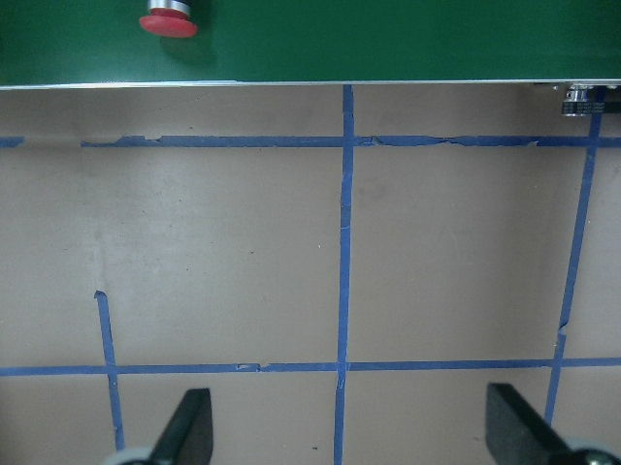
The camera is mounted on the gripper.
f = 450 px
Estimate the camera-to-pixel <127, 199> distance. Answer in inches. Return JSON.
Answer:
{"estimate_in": 17.1}
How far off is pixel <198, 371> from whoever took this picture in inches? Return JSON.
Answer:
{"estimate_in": 19.0}
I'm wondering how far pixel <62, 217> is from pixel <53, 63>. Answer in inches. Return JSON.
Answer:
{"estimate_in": 6.2}
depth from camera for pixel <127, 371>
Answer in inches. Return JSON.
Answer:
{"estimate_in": 18.9}
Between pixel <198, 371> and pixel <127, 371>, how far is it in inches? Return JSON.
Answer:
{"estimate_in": 2.9}
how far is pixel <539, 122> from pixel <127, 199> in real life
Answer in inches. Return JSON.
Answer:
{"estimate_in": 15.7}
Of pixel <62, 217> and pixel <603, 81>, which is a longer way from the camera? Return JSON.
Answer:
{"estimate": "pixel <62, 217>"}
